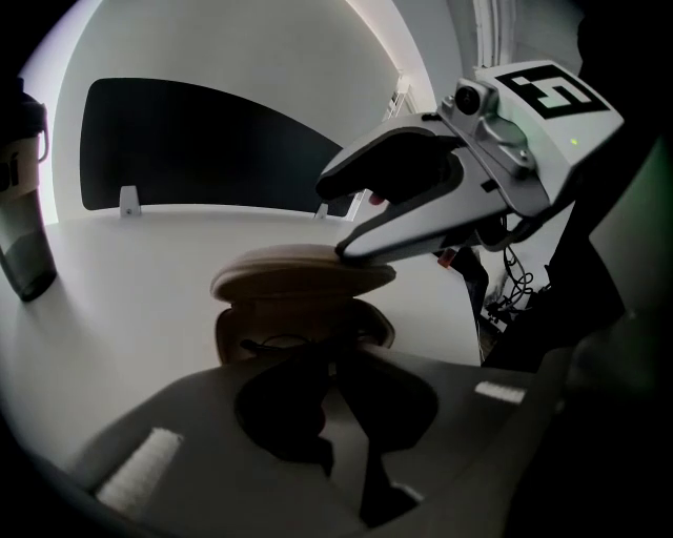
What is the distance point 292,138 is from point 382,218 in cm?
41.2

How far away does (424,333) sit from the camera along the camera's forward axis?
9.92 inches

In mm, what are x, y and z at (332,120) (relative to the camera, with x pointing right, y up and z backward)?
(-16, 662, -567)

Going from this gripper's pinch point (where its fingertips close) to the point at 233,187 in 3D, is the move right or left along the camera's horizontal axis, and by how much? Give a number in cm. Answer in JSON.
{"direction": "left", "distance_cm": 24.9}

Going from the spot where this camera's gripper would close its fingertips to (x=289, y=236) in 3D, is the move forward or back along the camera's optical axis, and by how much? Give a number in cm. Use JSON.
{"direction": "forward", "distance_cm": 24.5}

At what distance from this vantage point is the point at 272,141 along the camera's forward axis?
305 millimetres

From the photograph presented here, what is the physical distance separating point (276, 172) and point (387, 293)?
1.323 feet

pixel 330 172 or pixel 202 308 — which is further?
pixel 202 308

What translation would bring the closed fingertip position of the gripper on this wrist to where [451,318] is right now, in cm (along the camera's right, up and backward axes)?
(28.4, -8.1, -23.0)

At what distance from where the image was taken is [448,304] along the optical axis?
1.329 feet

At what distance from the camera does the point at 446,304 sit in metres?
0.40

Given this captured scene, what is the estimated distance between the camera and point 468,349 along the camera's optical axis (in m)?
0.26

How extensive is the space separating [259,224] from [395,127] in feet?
1.14

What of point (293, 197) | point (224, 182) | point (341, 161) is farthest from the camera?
point (293, 197)

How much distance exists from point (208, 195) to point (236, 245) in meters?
0.17

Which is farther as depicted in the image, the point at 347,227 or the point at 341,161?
the point at 347,227

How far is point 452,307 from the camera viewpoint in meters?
0.40

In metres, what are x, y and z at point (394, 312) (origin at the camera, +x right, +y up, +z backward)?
(0.106, -0.084, -0.270)

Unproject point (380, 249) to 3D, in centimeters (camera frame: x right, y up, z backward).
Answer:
(2.3, 0.9, -8.2)

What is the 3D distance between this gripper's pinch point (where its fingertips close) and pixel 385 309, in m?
0.18

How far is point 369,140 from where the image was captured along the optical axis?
97 millimetres

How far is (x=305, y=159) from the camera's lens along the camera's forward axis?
396 mm

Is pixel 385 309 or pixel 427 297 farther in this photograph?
pixel 427 297

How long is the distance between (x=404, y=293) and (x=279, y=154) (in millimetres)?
458

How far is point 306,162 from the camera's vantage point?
40.4cm

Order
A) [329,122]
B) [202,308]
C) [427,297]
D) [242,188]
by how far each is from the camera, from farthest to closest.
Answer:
[329,122] > [427,297] > [242,188] > [202,308]

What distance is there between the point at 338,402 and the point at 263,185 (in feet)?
1.50
